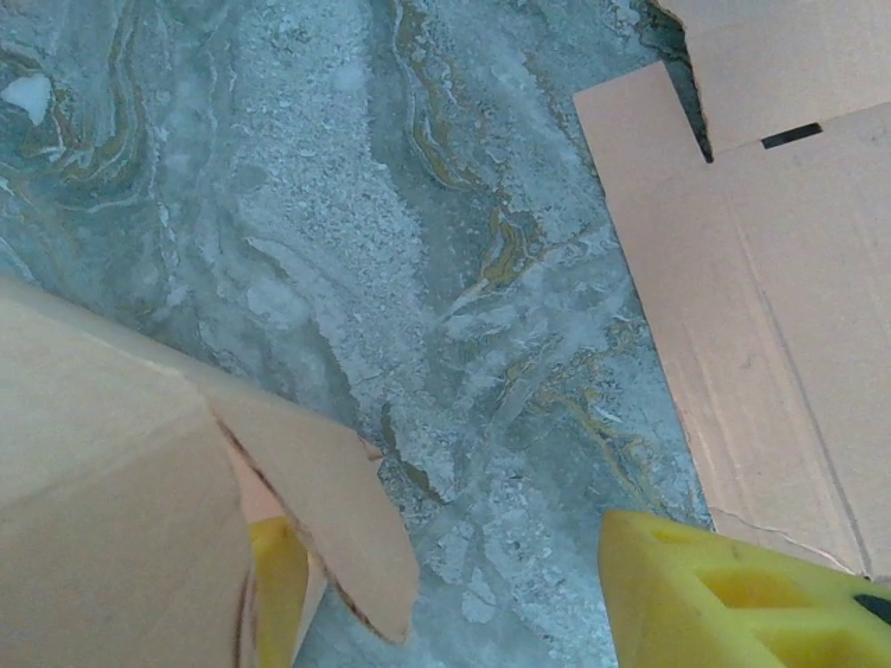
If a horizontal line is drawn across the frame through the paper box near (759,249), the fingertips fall below it.
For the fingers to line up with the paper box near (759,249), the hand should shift 11 centimetres to the right.
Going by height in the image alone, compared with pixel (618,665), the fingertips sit higher.
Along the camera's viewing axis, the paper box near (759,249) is 19 centimetres out.
